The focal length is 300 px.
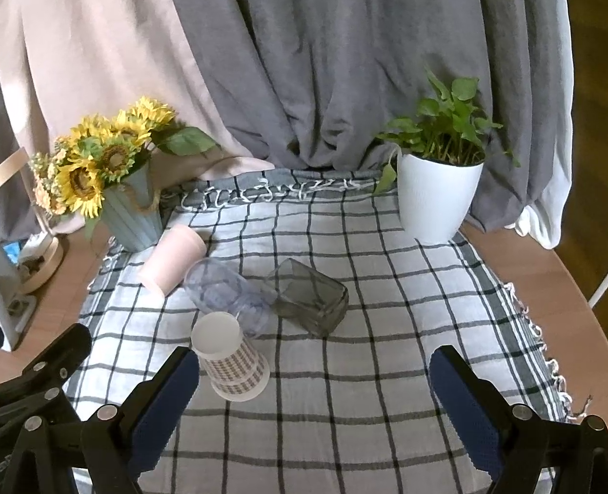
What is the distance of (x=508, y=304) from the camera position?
354mm

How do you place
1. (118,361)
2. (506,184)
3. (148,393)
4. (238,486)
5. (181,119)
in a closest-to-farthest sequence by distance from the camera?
(148,393), (238,486), (118,361), (506,184), (181,119)

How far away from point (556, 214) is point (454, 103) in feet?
1.04

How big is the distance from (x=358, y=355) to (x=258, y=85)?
1.489 ft

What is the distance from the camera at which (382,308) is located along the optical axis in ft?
1.27

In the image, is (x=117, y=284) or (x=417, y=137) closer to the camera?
(x=417, y=137)

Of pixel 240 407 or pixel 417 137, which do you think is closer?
pixel 240 407

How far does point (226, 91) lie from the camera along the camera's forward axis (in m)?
0.54

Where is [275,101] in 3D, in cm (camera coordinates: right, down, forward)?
(-5.2, -26.5, 50.0)

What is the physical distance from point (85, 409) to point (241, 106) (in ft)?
1.86

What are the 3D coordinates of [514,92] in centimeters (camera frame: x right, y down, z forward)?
(31.5, -24.3, 32.9)

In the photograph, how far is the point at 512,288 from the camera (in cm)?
37.0

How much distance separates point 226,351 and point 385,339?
0.20 m

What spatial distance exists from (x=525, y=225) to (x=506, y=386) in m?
0.34

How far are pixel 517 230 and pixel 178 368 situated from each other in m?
0.61

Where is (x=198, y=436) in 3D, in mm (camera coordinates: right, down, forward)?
(-119, 207, 270)

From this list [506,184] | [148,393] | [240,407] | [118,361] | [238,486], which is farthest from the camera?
[506,184]

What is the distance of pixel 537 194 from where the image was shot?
421 millimetres

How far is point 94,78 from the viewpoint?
16.54 inches

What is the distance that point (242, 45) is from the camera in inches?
16.09

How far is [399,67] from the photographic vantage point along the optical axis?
463mm

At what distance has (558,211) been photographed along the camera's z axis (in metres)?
0.40

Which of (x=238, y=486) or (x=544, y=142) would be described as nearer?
(x=238, y=486)
